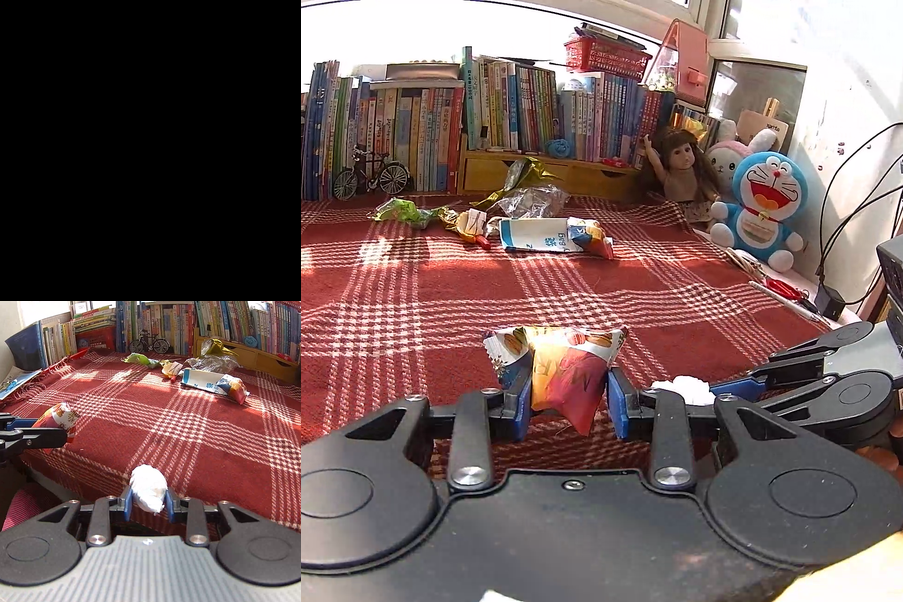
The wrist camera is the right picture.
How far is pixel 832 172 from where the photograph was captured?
1.989 ft

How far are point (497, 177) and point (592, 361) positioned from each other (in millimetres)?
659

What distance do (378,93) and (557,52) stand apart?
1.603 ft

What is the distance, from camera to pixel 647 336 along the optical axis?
362mm

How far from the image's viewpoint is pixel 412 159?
623 millimetres

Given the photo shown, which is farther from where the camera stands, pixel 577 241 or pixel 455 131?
pixel 455 131

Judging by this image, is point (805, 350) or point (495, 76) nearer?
point (805, 350)

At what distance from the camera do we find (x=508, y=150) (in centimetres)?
70.9

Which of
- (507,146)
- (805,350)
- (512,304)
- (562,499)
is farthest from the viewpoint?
(507,146)

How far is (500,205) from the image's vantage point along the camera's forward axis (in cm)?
49.5

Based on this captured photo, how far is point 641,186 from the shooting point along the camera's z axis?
826mm

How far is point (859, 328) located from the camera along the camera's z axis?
199 mm

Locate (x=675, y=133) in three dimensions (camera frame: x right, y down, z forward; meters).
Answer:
(0.180, -0.389, 0.732)

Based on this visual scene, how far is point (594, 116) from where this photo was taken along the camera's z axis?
743 mm

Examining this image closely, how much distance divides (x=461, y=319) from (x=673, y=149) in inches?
25.36

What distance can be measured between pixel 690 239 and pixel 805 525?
0.680m

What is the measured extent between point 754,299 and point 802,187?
32.3cm

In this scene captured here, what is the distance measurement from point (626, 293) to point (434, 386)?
0.261 m

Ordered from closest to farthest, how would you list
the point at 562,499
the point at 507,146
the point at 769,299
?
the point at 562,499 → the point at 769,299 → the point at 507,146

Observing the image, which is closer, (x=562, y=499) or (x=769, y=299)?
(x=562, y=499)

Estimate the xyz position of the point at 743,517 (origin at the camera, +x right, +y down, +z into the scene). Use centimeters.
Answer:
(2.5, 3.7, 4.7)

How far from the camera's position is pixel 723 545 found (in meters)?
0.043

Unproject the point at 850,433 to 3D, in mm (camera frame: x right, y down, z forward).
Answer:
(115, 61, 119)
